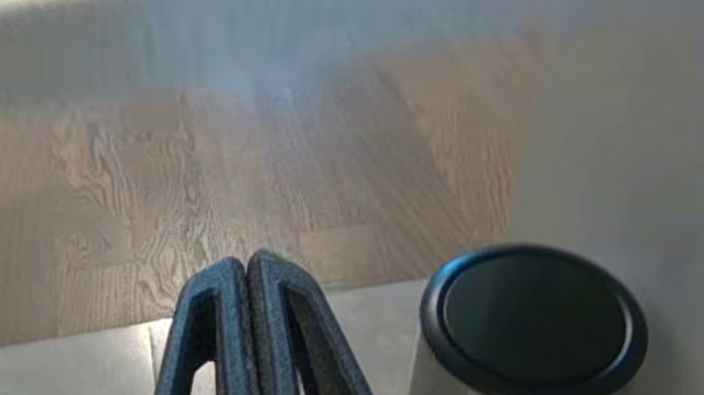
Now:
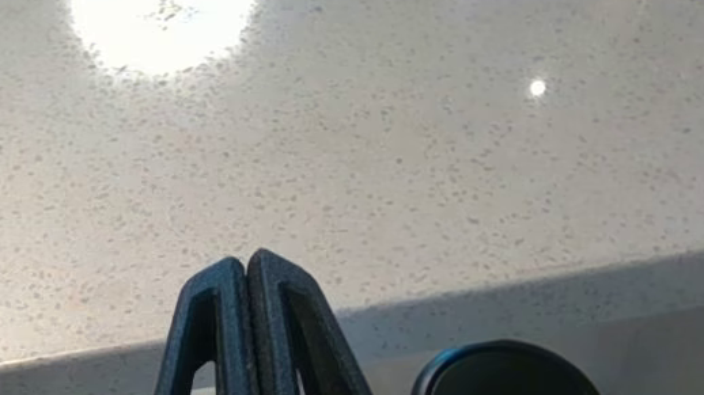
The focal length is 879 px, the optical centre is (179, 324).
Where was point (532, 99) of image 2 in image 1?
out of view
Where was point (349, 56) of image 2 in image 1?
out of view
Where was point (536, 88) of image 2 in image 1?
out of view
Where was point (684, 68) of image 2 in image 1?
out of view
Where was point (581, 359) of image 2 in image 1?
[610, 265]
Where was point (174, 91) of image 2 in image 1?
out of view
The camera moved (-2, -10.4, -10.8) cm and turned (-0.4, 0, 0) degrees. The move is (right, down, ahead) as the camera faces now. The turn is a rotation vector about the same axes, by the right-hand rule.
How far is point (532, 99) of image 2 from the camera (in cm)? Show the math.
In image 1: out of view, so can't triangulate
Depth by eye ≈ 43.3 cm
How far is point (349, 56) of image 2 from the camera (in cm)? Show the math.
In image 1: out of view, so can't triangulate
Depth by eye ≈ 47.4 cm
